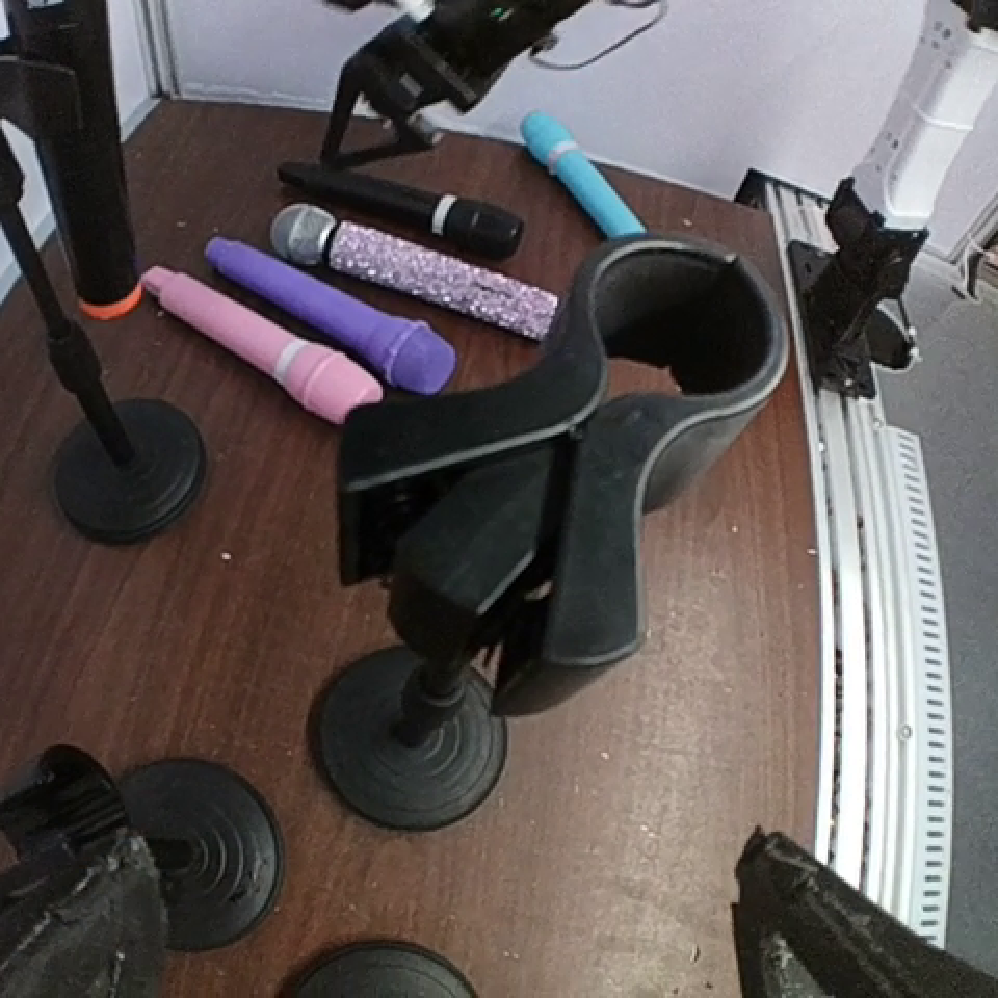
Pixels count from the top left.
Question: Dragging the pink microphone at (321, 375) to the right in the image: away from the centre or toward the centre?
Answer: Toward the centre

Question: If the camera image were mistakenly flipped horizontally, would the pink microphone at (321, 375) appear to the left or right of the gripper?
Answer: Right

